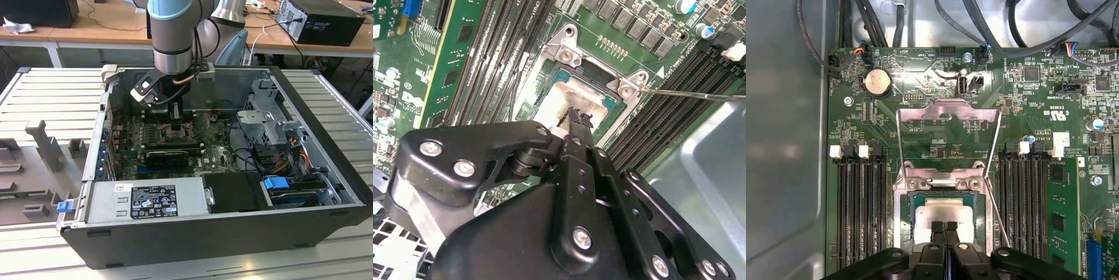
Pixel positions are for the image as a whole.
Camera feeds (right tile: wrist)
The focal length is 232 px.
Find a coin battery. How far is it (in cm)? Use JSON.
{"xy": [878, 81], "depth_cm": 17.7}
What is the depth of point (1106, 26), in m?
0.18
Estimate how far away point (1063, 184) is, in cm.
15.6
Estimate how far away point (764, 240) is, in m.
0.12
